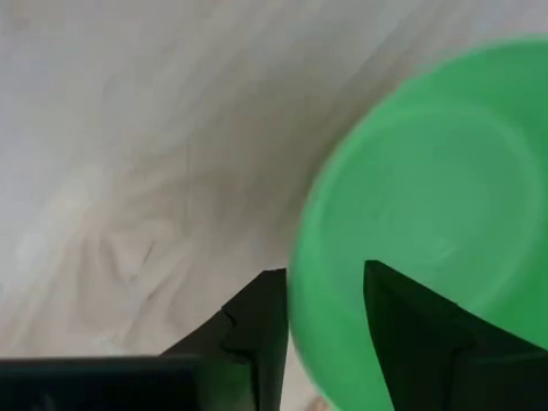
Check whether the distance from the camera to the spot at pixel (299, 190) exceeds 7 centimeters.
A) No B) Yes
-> B
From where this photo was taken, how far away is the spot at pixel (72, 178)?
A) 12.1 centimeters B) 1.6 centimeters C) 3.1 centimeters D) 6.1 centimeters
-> A
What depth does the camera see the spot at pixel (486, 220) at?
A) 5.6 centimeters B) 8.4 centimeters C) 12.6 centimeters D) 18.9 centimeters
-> C
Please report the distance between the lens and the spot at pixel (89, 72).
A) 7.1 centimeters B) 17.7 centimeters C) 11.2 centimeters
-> C
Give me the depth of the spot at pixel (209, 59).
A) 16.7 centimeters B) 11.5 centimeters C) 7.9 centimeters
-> B
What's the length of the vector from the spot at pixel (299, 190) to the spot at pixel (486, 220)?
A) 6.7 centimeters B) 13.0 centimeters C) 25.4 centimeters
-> A
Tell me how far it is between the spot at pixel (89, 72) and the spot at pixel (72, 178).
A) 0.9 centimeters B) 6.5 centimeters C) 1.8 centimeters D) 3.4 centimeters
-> D
